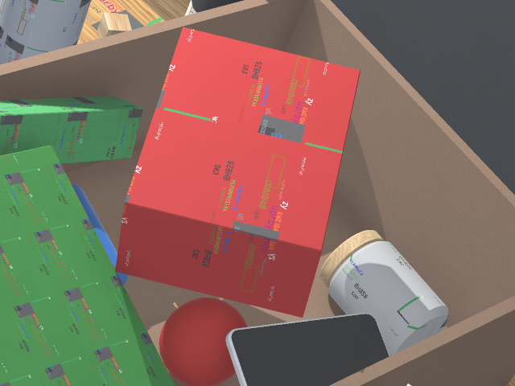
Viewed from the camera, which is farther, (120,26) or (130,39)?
(120,26)

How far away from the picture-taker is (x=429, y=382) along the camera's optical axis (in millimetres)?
1344

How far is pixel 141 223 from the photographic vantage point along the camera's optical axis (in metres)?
1.26

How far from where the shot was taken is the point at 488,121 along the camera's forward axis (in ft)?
5.98

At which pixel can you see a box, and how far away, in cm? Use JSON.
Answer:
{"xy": [238, 173], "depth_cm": 127.9}

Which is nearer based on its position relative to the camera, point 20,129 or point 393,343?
point 20,129

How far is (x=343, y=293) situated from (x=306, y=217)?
0.755ft

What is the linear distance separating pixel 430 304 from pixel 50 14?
45.1cm

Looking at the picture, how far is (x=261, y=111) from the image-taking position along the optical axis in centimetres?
132.8

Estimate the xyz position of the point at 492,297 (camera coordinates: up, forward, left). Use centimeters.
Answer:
(-9.8, 148.6, -22.0)

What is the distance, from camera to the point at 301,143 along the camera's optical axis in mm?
1311

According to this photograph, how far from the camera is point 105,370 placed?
1.25 metres

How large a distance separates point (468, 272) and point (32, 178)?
1.447ft

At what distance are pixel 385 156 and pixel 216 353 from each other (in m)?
0.31

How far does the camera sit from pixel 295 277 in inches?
49.95

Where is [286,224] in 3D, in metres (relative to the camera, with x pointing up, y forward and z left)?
(-0.025, 1.251, -0.022)

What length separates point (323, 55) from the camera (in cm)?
156.9

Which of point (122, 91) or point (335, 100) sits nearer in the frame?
point (335, 100)
